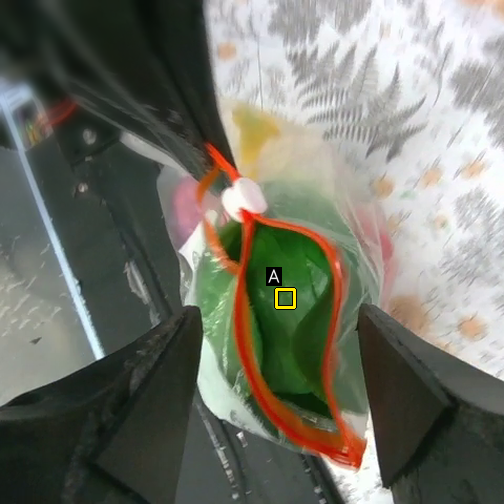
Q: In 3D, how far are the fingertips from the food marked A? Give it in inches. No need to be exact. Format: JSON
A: {"result_in": 1}
